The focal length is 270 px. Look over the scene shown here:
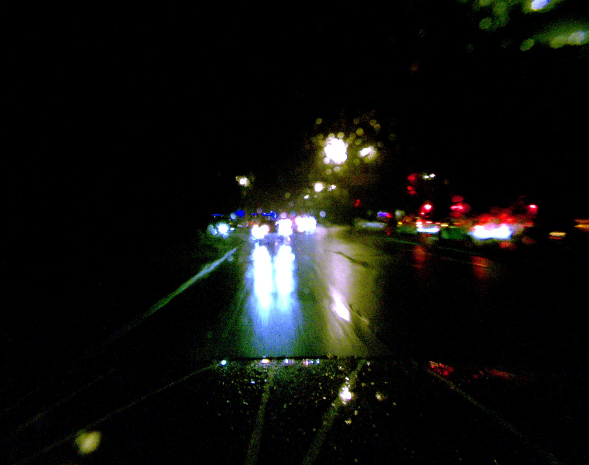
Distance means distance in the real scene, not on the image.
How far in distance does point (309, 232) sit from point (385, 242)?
48.5 ft

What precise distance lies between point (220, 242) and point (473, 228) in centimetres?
1431

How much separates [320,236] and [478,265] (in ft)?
52.7

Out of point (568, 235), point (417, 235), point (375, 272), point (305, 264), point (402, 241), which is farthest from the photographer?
point (417, 235)

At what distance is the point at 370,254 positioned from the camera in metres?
12.2

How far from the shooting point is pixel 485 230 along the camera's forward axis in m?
14.5

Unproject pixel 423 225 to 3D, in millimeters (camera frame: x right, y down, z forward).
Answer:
(9794, -574, 21024)

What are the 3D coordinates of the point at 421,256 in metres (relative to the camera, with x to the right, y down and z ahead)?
(5.18, 0.96, 11.38)

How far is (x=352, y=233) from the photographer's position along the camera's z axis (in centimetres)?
2820

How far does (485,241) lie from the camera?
14549 millimetres

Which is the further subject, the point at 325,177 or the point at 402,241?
the point at 325,177

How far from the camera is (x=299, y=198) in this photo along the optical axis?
64.4m

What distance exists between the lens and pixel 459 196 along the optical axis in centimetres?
3704

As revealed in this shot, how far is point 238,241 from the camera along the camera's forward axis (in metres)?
18.0

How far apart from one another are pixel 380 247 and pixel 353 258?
13.9ft

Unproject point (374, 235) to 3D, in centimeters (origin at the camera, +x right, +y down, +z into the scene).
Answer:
(641, 26, 2214)

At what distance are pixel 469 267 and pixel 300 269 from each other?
534 centimetres

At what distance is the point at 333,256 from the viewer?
1185 cm

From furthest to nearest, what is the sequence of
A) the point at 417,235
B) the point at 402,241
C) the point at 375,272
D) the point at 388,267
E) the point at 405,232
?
the point at 405,232 → the point at 417,235 → the point at 402,241 → the point at 388,267 → the point at 375,272

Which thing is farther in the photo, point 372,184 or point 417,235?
point 372,184

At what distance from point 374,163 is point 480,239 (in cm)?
1640

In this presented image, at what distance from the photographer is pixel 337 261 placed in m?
10.5

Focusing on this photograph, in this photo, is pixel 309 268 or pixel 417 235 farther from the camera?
pixel 417 235
